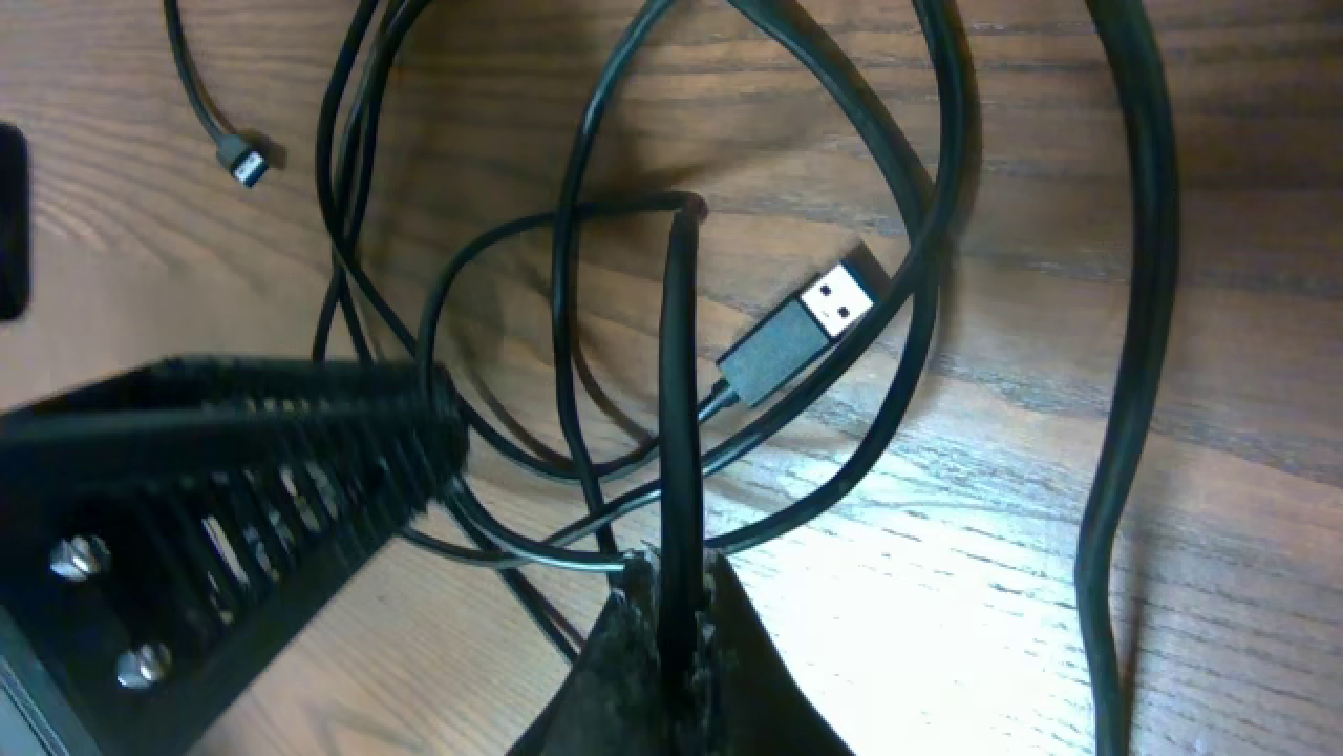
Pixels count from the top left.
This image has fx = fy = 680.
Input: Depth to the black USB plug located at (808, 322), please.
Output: 15.0 cm
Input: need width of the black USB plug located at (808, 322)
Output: 1.4 cm
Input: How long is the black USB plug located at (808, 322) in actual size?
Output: 4.0 cm
